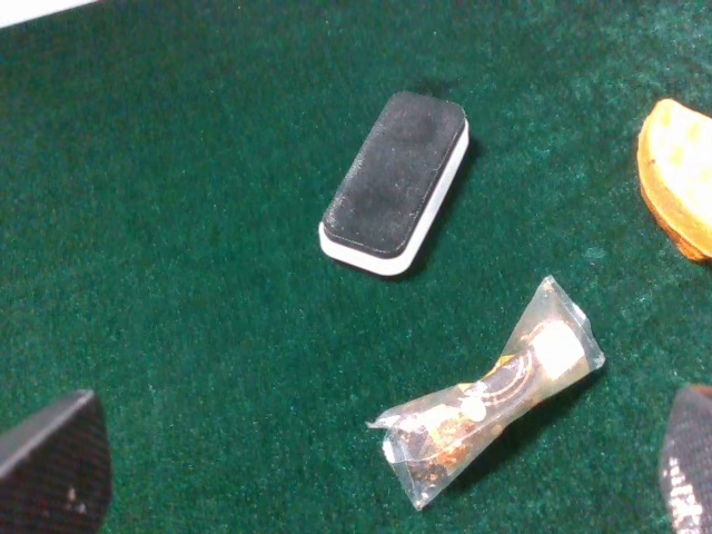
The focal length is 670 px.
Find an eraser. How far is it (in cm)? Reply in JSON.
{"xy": [376, 221], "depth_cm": 40.4}
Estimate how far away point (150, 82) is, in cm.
52.9
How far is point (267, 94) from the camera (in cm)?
51.2
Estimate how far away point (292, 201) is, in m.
0.45
